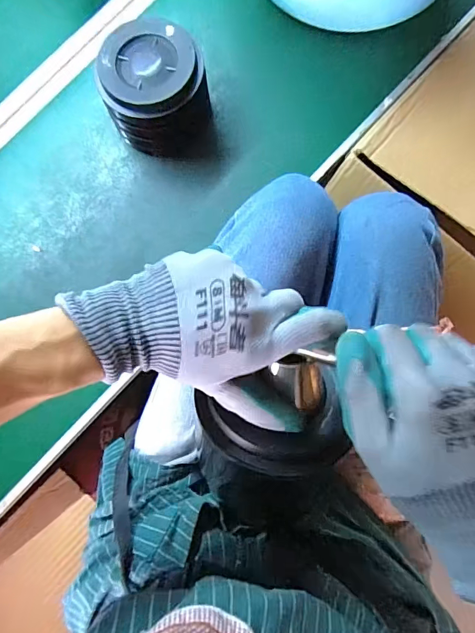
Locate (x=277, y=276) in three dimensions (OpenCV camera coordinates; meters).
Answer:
(0.037, -0.037, 0.383)

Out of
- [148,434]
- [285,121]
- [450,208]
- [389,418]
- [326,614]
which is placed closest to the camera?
[389,418]

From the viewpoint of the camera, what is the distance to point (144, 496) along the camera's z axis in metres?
0.40

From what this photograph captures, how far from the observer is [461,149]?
0.50 meters

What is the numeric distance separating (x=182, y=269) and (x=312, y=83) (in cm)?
43.4

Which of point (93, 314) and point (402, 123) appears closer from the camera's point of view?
point (93, 314)

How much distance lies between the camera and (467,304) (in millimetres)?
503

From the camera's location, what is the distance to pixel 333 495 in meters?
0.40

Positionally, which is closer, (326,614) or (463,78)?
(326,614)

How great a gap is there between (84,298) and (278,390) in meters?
0.14

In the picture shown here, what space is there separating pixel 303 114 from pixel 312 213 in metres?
0.25

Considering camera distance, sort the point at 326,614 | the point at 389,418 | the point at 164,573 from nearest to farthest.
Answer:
the point at 389,418 < the point at 326,614 < the point at 164,573

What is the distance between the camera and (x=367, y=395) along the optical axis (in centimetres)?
23.1

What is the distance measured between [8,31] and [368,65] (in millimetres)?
515

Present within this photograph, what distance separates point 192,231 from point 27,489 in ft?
1.21

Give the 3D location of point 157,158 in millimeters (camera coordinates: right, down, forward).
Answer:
(-104, -206, 541)

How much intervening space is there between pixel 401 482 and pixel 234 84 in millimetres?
521

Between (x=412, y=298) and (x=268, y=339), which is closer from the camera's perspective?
(x=268, y=339)

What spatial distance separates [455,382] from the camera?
0.716 feet

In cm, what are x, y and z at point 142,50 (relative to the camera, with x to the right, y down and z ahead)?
(-10.8, -30.3, 47.4)

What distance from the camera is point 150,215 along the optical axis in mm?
531

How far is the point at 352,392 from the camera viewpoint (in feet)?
0.77

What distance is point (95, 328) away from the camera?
0.24m
